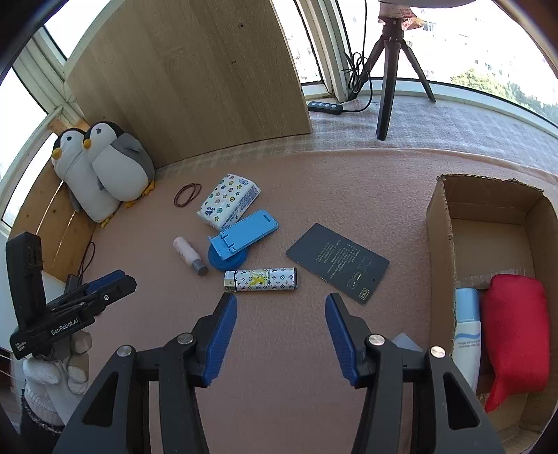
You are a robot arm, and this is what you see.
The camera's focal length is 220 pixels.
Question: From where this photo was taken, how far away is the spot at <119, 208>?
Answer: 45.1 cm or so.

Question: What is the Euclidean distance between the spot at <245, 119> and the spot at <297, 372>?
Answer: That's roughly 36.7 cm.

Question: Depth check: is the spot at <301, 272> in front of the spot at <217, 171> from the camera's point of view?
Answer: yep

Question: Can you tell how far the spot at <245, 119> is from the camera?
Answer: 32.0 cm, roughly.

